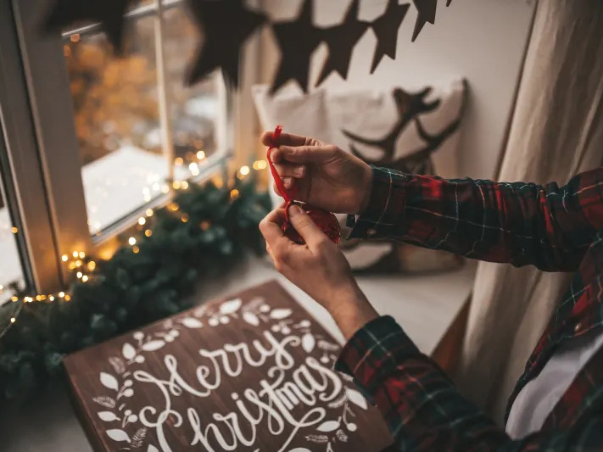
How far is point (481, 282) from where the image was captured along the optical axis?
1097 millimetres

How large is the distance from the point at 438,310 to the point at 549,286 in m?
0.29

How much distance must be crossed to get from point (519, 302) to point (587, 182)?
1.25 feet

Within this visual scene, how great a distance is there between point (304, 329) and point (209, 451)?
0.31 metres

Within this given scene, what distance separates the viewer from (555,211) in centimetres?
78

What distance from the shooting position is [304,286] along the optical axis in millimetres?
647

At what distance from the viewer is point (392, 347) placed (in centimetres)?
60

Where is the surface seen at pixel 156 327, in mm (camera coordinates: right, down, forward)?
(-280, 197, 1061)

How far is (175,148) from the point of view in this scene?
1.46 metres

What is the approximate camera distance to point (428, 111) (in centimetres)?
116

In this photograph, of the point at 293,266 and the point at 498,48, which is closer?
the point at 293,266

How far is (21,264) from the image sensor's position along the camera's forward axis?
1.08m

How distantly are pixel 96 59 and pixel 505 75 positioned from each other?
85 centimetres

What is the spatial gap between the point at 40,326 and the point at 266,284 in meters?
0.45

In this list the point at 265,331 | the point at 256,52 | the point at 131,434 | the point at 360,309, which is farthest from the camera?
the point at 256,52

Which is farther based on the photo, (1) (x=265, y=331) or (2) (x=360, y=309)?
(1) (x=265, y=331)

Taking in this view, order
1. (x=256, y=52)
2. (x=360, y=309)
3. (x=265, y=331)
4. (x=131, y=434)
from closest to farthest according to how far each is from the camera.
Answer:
(x=360, y=309), (x=131, y=434), (x=265, y=331), (x=256, y=52)

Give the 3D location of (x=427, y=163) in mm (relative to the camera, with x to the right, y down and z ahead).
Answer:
(272, -136, 1194)

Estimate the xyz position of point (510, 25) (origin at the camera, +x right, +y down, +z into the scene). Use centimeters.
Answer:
(36, -34, 95)

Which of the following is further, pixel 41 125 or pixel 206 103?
pixel 206 103

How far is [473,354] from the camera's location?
114cm

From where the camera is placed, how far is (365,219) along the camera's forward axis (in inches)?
31.1

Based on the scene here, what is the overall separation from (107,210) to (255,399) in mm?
597
